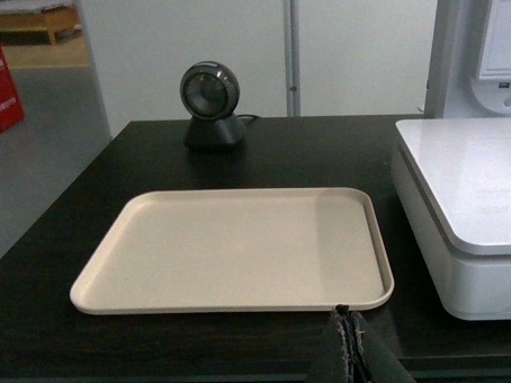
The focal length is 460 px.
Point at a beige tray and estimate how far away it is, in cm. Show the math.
Position in the image: (254, 249)
Opposite edges: (95, 253), (383, 248)
Span in the image = √((383 - 95)² + (253 - 248)²) = 288 px
True span ≈ 30.3 cm
Depth = focal length · true span / span in the image = 460 · 30.3 / 288 = 48.4 cm
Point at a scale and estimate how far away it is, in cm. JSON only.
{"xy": [494, 124], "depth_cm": 55.4}
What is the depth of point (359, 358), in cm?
8.2
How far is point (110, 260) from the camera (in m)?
0.479
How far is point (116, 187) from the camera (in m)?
0.632
